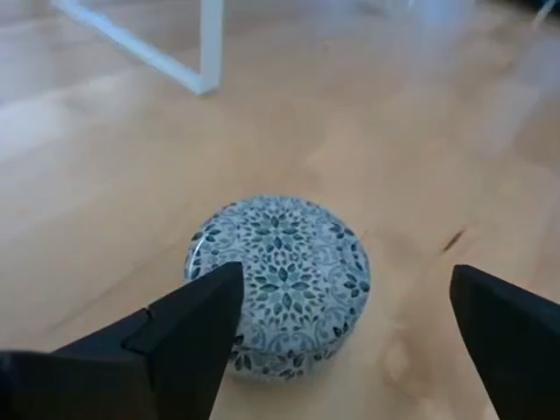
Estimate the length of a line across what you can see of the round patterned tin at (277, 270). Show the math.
Real span ~ 6.1 cm
Endpoints: (239, 200), (326, 359)
Apparent span = sqrt((326 - 239)**2 + (359 - 200)**2) = 181 px
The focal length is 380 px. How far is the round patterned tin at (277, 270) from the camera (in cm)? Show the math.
Depth = focal length * real span / apparent span = 380 * 6.1 / 181 = 12.8 cm
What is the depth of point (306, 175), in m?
0.222
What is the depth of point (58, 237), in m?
0.163
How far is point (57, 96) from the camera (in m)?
0.228
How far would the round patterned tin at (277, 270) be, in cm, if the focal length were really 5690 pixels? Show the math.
Depth = focal length * real span / apparent span = 5690 * 6.1 / 181 = 191.8 cm
